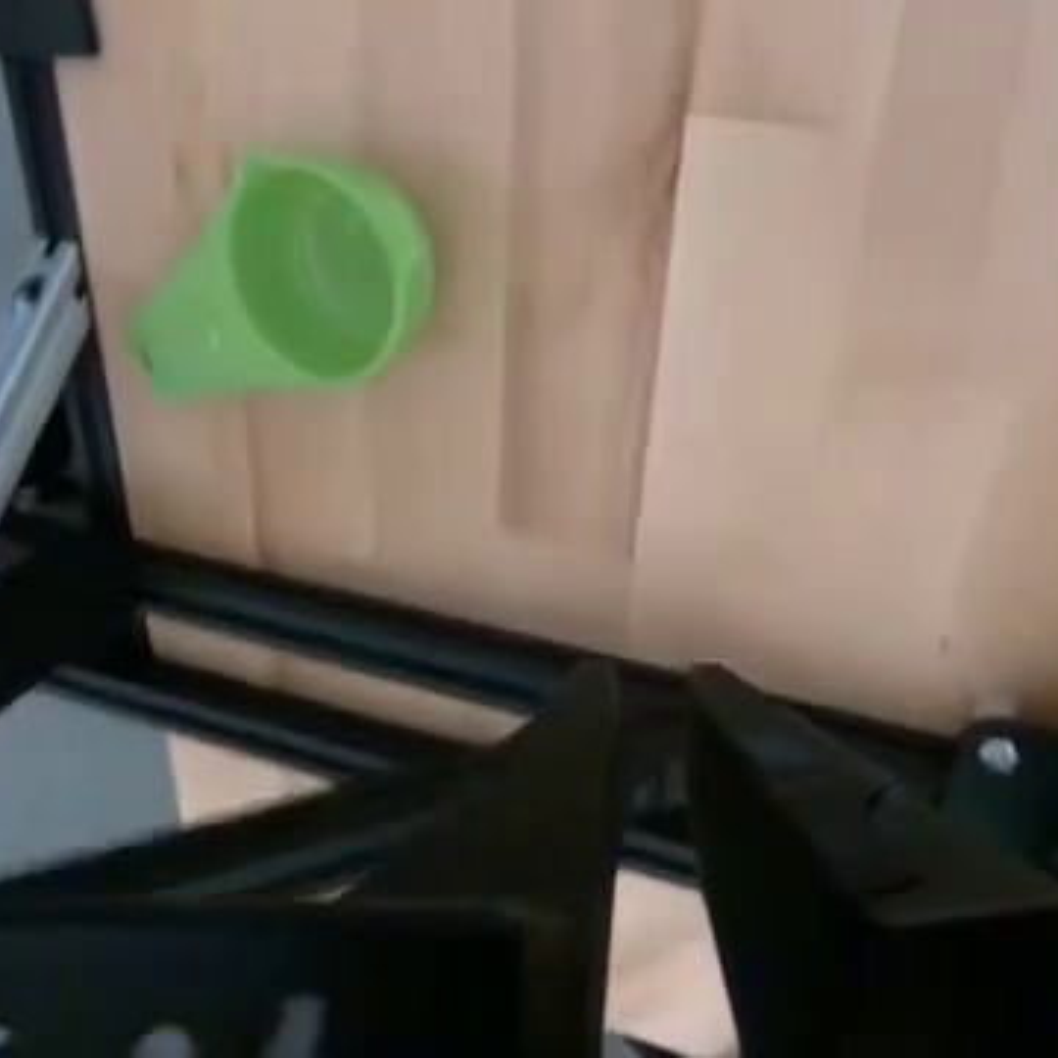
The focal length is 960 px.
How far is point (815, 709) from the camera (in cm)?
29.6
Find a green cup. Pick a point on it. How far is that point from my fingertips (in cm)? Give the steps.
Where the fingertips would meet: pixel (660, 698), depth ≈ 10.9 cm
Green cup: pixel (292, 304), depth ≈ 27.2 cm
Forward = object depth - fingertip depth = 27.2 - 10.9 = 16.3 cm
Right of the fingertips ≈ -8.9 cm
Down from the fingertips ≈ -8.5 cm
Distance = √(forward² + right² + down²) = √(16.3² + (-8.9)² + (-8.5)²) = 20.4 cm
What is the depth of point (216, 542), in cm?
35.2
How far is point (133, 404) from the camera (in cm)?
33.6
